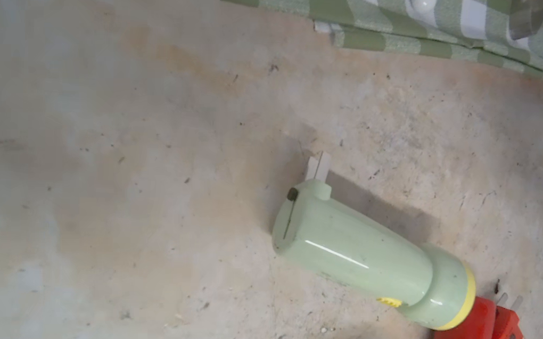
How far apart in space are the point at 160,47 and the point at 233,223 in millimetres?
77

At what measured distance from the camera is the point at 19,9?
145 mm

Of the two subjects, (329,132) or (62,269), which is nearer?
(62,269)

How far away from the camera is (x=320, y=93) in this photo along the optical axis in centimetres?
19.4

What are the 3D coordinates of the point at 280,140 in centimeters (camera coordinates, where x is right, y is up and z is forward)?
(0.6, 1.2, 18.5)

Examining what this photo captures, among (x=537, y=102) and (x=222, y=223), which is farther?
(x=537, y=102)

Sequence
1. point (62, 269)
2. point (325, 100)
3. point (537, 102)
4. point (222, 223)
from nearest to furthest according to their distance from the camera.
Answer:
point (62, 269)
point (222, 223)
point (325, 100)
point (537, 102)

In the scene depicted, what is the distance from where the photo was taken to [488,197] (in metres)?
0.25

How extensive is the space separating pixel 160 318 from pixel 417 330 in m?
0.17

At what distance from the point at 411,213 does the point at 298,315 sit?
3.79 inches

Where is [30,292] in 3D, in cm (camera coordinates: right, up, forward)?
(-9.2, -4.5, 14.4)

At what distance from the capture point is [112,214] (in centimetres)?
15.6

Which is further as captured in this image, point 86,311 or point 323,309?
point 323,309

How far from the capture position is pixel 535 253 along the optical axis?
0.28 m

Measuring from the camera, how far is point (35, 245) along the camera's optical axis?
14.5 cm

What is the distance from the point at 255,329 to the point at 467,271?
124mm

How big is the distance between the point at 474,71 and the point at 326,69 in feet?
0.39

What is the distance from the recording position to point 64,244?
0.15m

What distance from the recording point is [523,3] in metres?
0.24

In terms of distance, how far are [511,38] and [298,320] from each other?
0.749 ft

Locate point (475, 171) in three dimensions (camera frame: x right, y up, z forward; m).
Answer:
(0.148, -0.001, 0.245)

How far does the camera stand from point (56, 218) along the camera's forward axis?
14.8cm

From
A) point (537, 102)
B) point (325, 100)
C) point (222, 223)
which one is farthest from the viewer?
point (537, 102)
